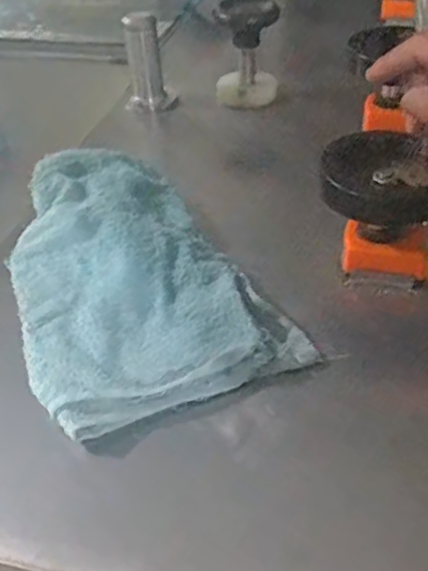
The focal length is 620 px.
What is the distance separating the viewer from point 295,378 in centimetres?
43.1

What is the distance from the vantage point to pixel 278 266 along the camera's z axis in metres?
0.79

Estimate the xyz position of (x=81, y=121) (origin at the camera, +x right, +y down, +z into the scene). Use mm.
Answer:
(-210, -259, 985)

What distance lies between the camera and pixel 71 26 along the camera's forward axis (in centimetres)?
140.4

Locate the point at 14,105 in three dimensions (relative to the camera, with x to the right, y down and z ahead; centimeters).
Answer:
(-31.4, -28.3, 98.2)

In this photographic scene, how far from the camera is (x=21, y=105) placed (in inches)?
38.64

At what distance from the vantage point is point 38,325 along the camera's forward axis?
45.9 centimetres

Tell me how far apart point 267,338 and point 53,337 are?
15.2 cm

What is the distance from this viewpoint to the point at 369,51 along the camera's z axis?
25.09 inches

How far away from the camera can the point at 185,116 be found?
0.77 meters

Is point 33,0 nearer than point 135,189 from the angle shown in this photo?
No

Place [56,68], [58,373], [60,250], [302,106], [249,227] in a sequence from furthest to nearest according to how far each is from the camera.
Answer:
[56,68], [249,227], [302,106], [60,250], [58,373]

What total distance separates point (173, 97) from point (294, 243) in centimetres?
23.4

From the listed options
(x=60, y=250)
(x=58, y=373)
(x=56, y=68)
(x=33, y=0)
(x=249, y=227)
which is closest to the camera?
(x=58, y=373)

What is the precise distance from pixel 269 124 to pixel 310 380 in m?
0.41

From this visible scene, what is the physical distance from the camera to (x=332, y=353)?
1.470ft

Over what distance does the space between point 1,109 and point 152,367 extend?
0.71 m

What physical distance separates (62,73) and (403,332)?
2.323ft

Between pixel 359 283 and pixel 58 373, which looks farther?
pixel 359 283

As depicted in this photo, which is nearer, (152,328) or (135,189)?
(152,328)

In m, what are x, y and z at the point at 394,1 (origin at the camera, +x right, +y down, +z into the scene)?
(0.253, -0.398, 0.866)

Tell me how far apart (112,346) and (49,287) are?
0.09 m

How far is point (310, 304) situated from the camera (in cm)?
47.9
